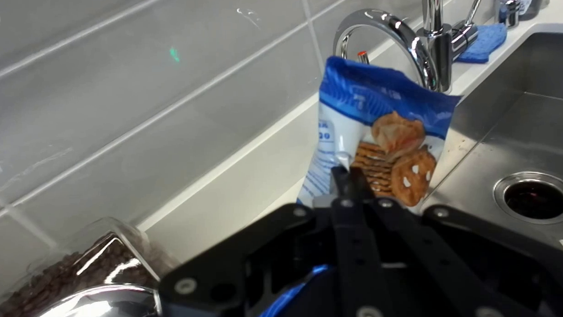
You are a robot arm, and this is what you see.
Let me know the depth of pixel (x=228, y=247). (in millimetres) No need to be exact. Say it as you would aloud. one hundred one millimetres
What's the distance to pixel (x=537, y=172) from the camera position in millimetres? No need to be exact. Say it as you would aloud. six hundred thirty-one millimetres
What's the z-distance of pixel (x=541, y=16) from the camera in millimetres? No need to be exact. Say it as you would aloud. six hundred ninety-one millimetres
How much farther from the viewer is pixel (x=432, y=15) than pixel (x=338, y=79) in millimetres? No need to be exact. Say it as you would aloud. three hundred eighty millimetres
